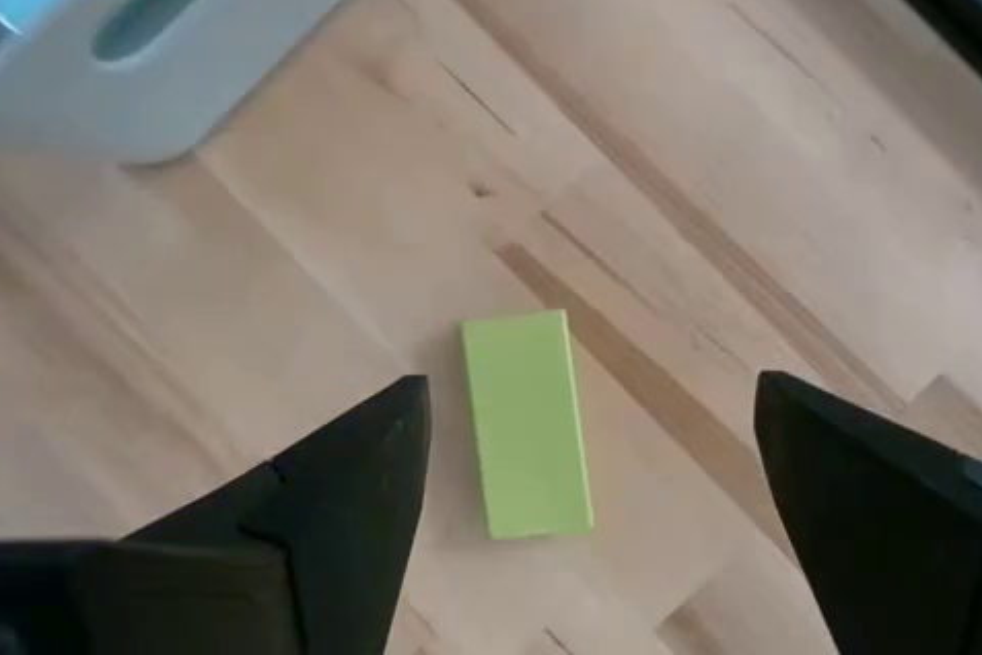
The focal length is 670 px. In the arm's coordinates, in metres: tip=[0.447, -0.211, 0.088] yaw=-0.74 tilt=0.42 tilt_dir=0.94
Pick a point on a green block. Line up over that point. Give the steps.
Green block: at (517, 347)
Going straight down, the gripper lands at: (590, 367)
Offset right in the image ≈ -0.020 m
Offset up in the image ≈ 0.007 m
Image right, in the arm's axes = (cos(yaw), sin(yaw)) = (cos(-0.74), sin(-0.74)) = (0.738, -0.674)
Image up, in the arm's axes = (-sin(yaw), cos(yaw)) = (0.674, 0.738)
Move = offset right * image right + offset up * image up = -0.020 * (0.738, -0.674) + 0.007 * (0.674, 0.738) = (-0.010, 0.019) m
Goal = tip + move = (0.447, -0.211) + (-0.010, 0.019) = (0.437, -0.192) m
Length of the move = sqrt((-0.010)^2 + 0.019^2) = 0.021 m
Lined up before the move (within 0.02 m)? 0.021 >= 0.02, so no
